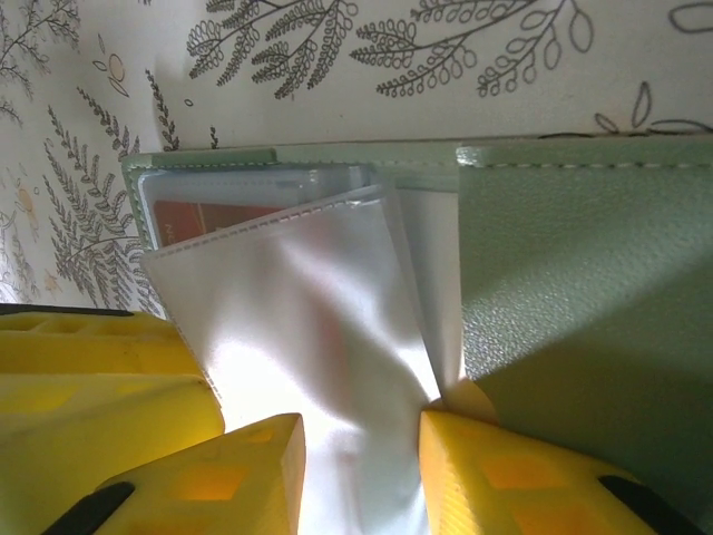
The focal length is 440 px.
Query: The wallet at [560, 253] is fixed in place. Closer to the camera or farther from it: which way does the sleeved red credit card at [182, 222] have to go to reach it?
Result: closer
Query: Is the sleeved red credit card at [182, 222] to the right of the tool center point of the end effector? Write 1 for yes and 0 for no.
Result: 0
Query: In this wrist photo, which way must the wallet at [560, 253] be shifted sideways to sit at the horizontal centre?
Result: left
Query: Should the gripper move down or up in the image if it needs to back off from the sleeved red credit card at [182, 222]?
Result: down
